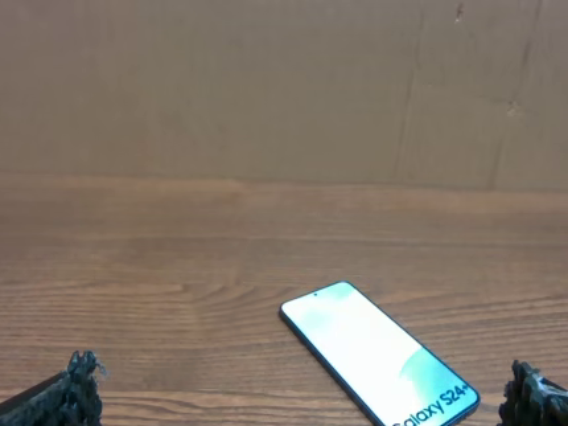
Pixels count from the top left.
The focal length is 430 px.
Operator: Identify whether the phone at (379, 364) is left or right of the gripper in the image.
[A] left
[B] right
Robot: [B] right
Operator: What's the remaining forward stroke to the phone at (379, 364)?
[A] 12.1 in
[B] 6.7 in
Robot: [B] 6.7 in
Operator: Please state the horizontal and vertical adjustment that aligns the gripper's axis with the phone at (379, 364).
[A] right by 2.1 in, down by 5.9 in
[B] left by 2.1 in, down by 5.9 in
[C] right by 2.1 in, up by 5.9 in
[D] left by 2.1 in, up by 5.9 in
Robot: [A] right by 2.1 in, down by 5.9 in
